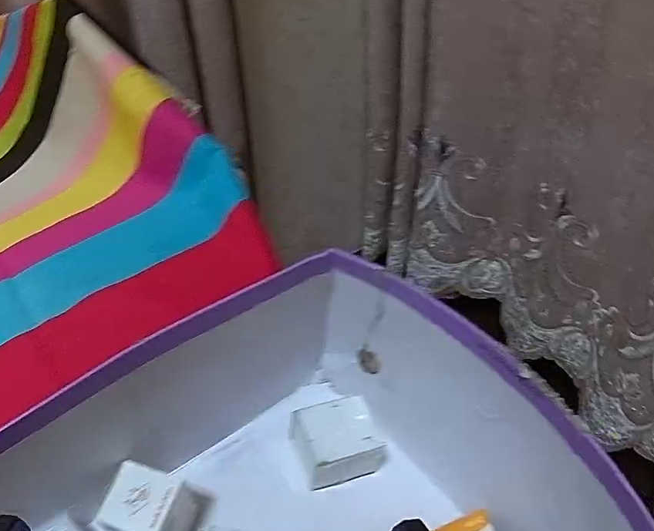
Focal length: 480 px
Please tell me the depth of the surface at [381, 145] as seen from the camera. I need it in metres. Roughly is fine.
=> ~0.96m
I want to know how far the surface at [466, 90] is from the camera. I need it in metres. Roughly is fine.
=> ~0.77m
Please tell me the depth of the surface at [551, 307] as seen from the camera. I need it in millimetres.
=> ~846mm
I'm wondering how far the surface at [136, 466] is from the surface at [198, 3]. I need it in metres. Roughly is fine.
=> ~0.57m
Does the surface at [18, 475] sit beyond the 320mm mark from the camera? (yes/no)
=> no
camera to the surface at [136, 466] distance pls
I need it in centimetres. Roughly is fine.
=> ~23cm
